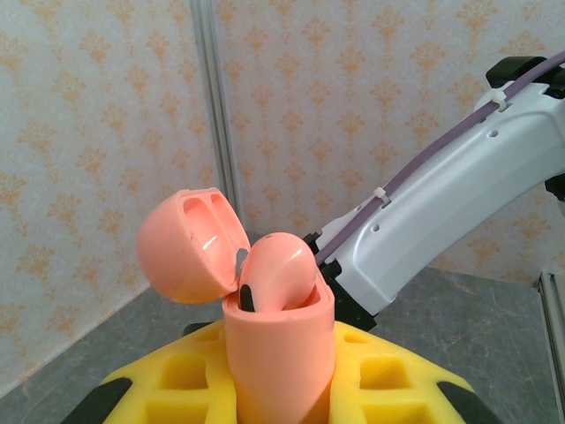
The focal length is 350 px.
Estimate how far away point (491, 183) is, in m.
0.220
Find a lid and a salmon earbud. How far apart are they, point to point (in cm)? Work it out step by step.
Lid: pixel (191, 238), depth: about 5.7 cm
Salmon earbud: pixel (279, 269), depth: about 6.4 cm
Offset in the image plane: about 1.6 cm
Depth offset = 6.4 - 5.7 = 0.7 cm
Total distance = sqrt(offset in the image plane^2 + depth offset^2) = sqrt(1.6^2 + 0.7^2) = 1.7 cm
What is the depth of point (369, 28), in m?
0.645
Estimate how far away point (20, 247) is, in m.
0.540
